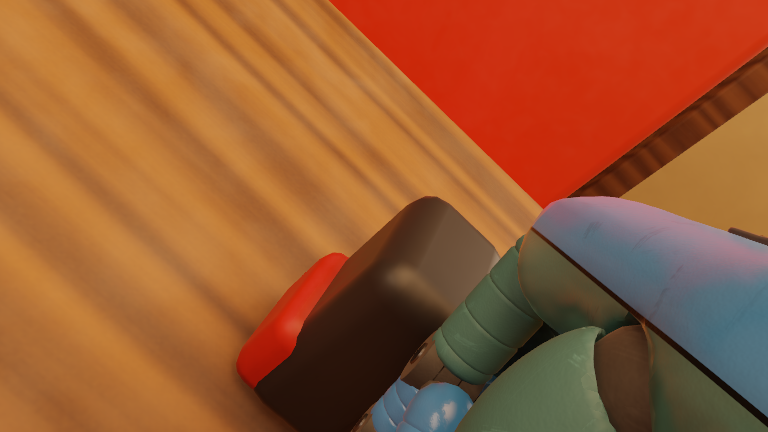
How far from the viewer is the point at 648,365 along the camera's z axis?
0.078m

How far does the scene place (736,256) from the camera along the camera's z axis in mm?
78

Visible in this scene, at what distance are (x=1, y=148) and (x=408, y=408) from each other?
0.161m

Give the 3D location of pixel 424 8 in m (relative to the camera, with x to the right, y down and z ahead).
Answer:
(0.062, -0.316, 0.931)

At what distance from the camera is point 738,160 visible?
6.154 feet

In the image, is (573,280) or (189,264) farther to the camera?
(189,264)

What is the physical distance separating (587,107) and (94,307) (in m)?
0.857

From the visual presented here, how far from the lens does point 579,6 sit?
86.1cm

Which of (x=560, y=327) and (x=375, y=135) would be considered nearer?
(x=560, y=327)

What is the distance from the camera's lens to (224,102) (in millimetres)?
289

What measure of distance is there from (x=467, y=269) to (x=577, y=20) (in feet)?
2.596

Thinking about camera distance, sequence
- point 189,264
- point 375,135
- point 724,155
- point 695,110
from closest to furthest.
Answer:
point 189,264 → point 375,135 → point 695,110 → point 724,155

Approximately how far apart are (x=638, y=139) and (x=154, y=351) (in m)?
0.879

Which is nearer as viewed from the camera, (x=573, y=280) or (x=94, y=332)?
(x=573, y=280)

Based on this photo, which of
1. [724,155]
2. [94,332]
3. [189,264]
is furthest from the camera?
[724,155]

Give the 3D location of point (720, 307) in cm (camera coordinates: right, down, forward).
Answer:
(3.9, 1.1, 7.0)

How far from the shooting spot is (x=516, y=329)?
137 millimetres

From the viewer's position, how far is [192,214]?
23.6cm

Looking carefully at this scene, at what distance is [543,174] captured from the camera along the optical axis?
3.270 ft

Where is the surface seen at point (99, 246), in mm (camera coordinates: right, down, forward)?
(-94, 10, 203)

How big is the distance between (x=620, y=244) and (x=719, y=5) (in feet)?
2.834

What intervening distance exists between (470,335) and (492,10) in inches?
33.13

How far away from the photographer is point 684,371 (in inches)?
2.69
